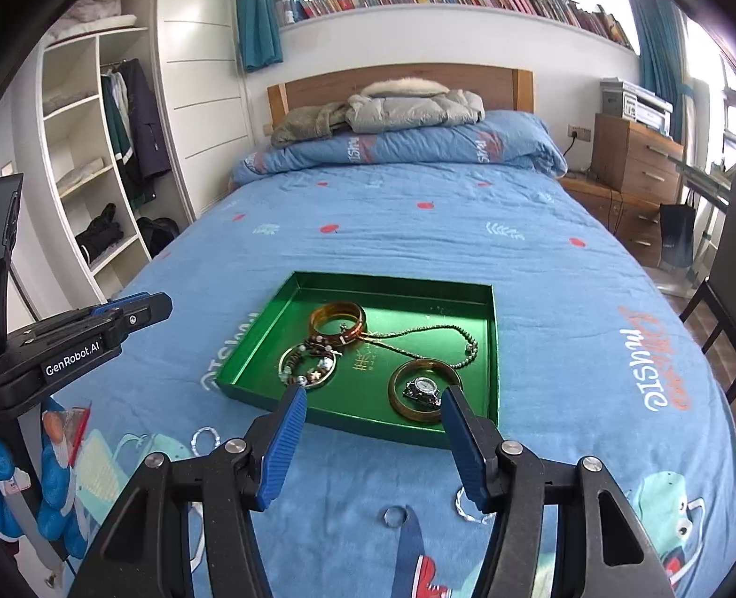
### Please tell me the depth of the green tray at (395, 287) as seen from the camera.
approximately 40.7 cm

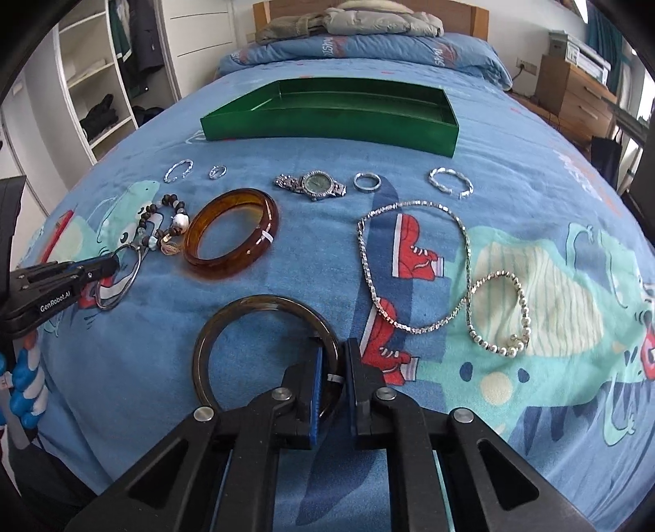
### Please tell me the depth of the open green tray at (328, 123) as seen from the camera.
approximately 21.7 cm

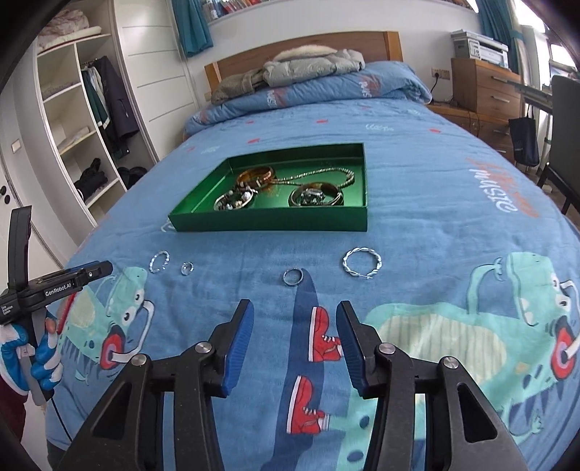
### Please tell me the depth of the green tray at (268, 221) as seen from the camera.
approximately 27.5 cm

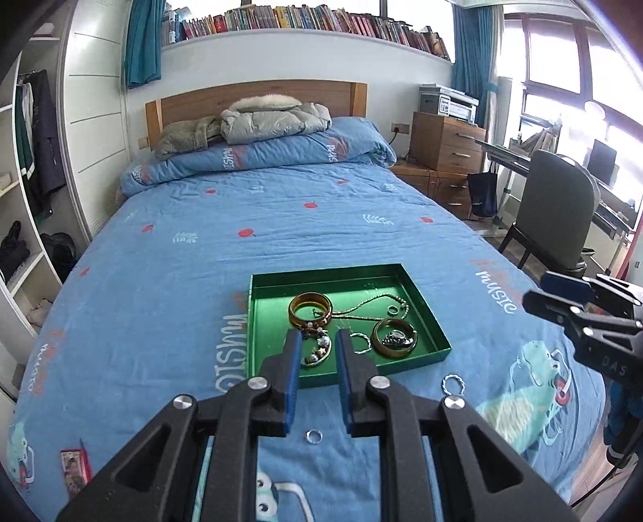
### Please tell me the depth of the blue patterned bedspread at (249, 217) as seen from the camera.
approximately 70.9 cm

